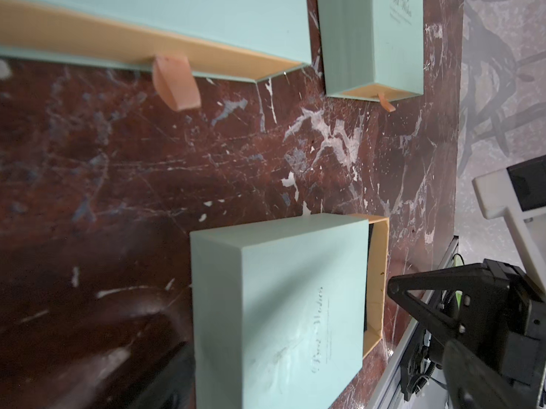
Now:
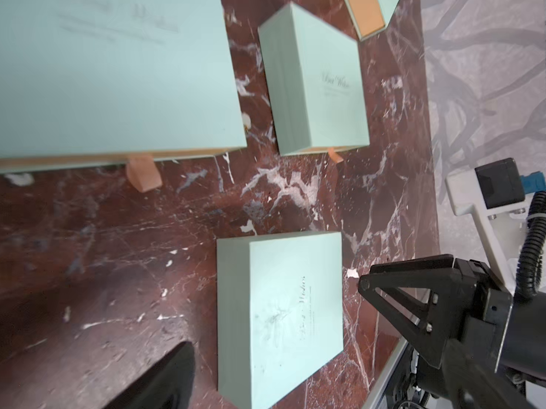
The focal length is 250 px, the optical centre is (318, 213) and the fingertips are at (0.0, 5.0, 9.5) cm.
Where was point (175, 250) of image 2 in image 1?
[209, 201]
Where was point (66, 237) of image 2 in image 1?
[67, 169]
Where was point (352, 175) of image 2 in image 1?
[391, 134]
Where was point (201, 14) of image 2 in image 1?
out of view
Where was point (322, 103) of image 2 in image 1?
[388, 28]
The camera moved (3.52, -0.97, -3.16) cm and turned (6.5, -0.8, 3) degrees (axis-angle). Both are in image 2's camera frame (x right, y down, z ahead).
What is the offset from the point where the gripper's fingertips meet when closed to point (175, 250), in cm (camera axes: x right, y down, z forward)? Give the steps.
Match in image 1: (209, 201)
Lens distortion: small
Without the rotation = (209, 201) rotated by (-6.5, 0.8, -3) degrees = (213, 235)
Parallax in x = 213 − 175 = 38 px
Pixels from centre = 213 − 318 = -105 px
Depth = (focal length × move right − pixels from centre × move ahead) ÷ parallax = (250 × 3.52 − (-105) × (-3.16)) ÷ 38 = (880 − 331.8) ÷ 38 = 548.2 ÷ 38 = 14.4 cm
Right of the camera = (x − centre x) × depth ÷ focal length = (175 − 318) × 14.4 ÷ 250 = -8.2 cm
Down from the camera = (y − centre y) × depth ÷ focal length = (250 − 213) × 14.4 ÷ 250 = 2.1 cm
Offset = (right, down, depth) − fingertips = (-8.2, 2.1, 14.4) − (0.0, 5.0, 9.5) = (-8.2, -2.9, 4.9) cm
Would the fingertips close on that exact spot? no
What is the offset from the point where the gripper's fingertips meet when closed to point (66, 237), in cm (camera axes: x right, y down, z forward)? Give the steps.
Match in image 1: (67, 169)
Lens distortion: small, but non-square pixels can throw off triangulation
Depth by eye ≈ 10.7 cm
Right of the camera = (x − centre x) × depth ÷ focal length = (66 − 318) × 10.7 ÷ 250 = -10.8 cm
Down from the camera = (y − centre y) × depth ÷ focal length = (237 − 213) × 10.7 ÷ 250 = 1.0 cm
Offset = (right, down, depth) − fingertips = (-10.8, 1.0, 10.7) − (0.0, 5.0, 9.5) = (-10.8, -4.0, 1.2) cm
Would the fingertips close on that exact spot? no
